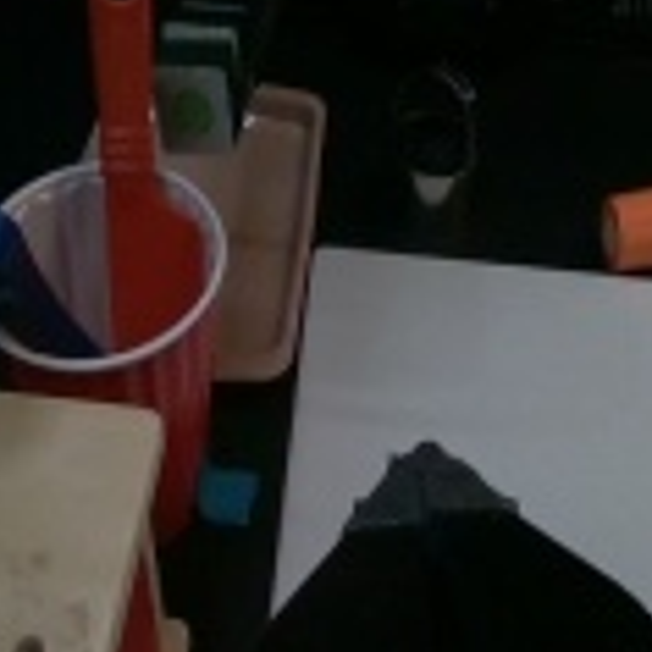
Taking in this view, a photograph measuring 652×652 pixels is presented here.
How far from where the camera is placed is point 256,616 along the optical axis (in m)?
0.341

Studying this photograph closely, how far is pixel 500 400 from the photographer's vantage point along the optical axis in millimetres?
412

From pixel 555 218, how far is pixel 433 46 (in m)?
0.150

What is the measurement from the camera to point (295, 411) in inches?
16.07

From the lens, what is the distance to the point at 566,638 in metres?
0.081

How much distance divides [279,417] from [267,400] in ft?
0.035

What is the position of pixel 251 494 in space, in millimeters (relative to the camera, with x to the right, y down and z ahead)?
(-32, 55, 377)

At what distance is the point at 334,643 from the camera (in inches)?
3.54

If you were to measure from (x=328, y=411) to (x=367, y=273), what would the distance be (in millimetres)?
86

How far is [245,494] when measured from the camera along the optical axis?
37.6 cm

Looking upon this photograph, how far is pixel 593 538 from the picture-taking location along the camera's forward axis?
359 mm

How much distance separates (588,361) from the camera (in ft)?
1.407

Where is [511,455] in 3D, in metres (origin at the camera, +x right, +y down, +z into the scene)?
(0.086, 0.045, 0.390)

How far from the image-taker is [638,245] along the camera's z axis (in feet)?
1.537

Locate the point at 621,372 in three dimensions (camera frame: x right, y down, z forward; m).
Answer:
(0.151, 0.018, 0.424)
